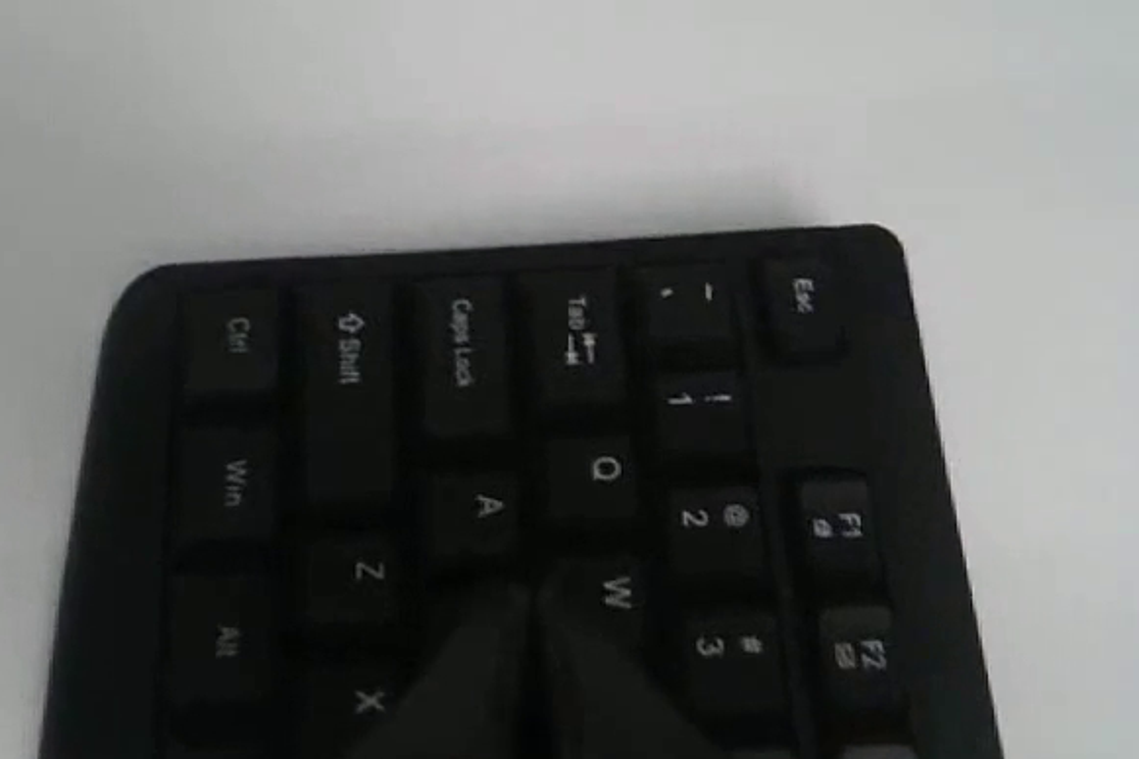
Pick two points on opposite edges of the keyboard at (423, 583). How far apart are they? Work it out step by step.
Physical size ≈ 14.0 cm
Edges: (65, 583), (965, 583)
Size in the image = 965 - 65 = 900 px
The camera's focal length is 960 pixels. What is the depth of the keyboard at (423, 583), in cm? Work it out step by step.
Depth = focal length · physical size / size in the image = 960 · 14.0 / 900 = 14.9 cm
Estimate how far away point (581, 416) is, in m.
0.154
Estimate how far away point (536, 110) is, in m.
0.190
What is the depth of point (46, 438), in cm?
17.1
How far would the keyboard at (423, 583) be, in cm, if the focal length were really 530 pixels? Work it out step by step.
Depth = focal length · physical size / size in the image = 530 · 14.0 / 900 = 8.2 cm
